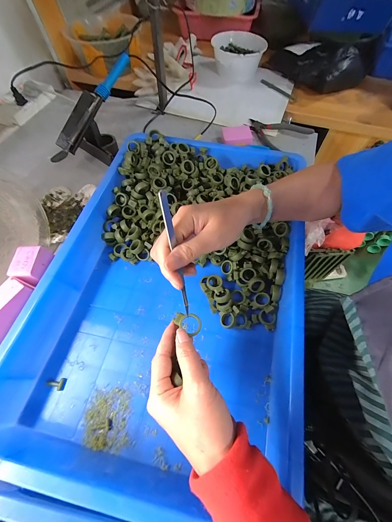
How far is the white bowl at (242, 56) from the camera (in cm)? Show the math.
Opposite edges: (211, 45), (268, 45)
Real span ~ 18.5 cm
Apparent span = 268 - 211 = 57 px
Focal length ~ 220 px
Depth = focal length * real span / apparent span = 220 * 18.5 / 57 = 71.4 cm
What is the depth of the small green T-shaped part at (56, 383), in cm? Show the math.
Opposite edges: (46, 384), (67, 380)
Real span ~ 3.1 cm
Apparent span = sqrt((67 - 46)**2 + (384 - 380)**2) = 21 px
Depth = focal length * real span / apparent span = 220 * 3.1 / 21 = 32.5 cm
